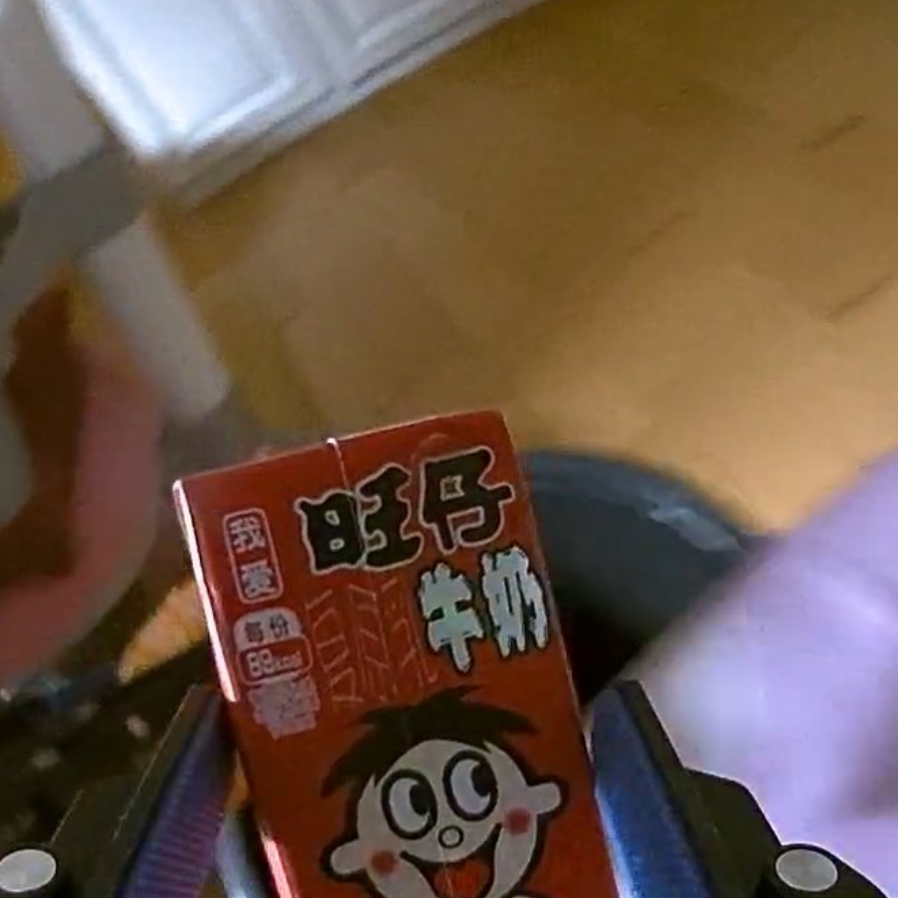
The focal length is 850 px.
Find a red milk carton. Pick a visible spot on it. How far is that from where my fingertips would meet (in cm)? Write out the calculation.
Where the fingertips would meet: pixel (410, 742), depth ≈ 12.9 cm
Red milk carton: pixel (371, 579), depth ≈ 11.8 cm
Forward = object depth − fingertip depth = 11.8 − 12.9 = -1.1 cm
Right of the fingertips ≈ -0.6 cm
Down from the fingertips ≈ -2.7 cm
Distance = √(forward² + right² + down²) = √((-1.1)² + (-0.6)² + (-2.7)²) = 3.0 cm
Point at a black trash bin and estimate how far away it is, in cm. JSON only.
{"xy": [636, 542], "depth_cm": 40.0}
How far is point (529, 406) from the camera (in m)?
1.050
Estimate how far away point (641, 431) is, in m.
0.952
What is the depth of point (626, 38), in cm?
146.4
